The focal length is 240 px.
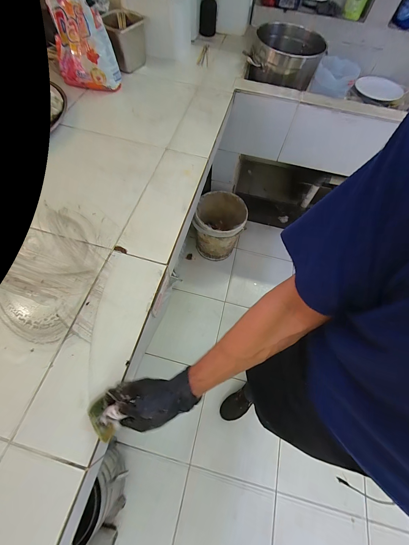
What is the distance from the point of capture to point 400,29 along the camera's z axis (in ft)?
3.711

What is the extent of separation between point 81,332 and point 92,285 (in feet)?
0.349

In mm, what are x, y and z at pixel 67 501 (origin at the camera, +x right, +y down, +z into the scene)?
(-366, 606, 673)

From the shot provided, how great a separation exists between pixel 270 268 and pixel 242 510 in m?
1.307

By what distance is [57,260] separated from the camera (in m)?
0.576

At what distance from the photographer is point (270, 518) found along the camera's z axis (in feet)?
3.953

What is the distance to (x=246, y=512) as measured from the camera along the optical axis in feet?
3.950

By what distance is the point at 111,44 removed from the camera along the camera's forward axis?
0.816m

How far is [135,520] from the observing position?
1123mm

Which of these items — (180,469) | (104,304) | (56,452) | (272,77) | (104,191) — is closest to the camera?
(56,452)

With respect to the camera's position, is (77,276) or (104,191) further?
(104,191)

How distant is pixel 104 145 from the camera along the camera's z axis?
2.347ft

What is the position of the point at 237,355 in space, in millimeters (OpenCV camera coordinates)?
(51, 126, 374)

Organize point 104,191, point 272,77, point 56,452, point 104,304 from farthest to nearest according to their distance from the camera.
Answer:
1. point 272,77
2. point 104,191
3. point 104,304
4. point 56,452

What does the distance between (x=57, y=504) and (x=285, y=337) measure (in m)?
0.757

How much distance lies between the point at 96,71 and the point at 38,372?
3.245ft

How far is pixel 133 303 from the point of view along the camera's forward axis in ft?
1.832

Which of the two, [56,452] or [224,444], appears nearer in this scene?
[56,452]

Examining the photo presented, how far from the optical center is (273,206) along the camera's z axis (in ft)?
6.713

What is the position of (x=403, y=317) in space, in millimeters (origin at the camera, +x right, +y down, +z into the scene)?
(151, 33, 184)

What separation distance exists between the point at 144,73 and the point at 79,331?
100.5 centimetres

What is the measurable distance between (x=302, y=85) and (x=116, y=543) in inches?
88.68

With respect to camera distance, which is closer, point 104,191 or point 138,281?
point 138,281
